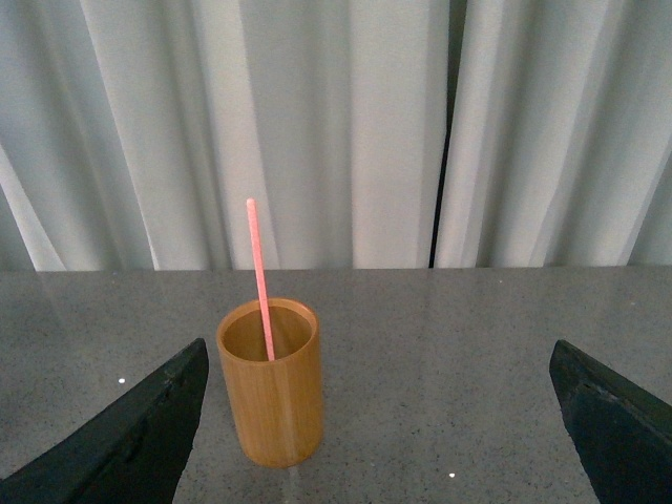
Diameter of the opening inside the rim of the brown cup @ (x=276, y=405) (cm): 7.6
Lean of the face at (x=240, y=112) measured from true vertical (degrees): 3
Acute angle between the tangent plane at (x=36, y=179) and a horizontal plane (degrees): 86
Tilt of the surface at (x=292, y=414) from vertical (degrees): 1
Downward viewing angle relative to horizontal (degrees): 30
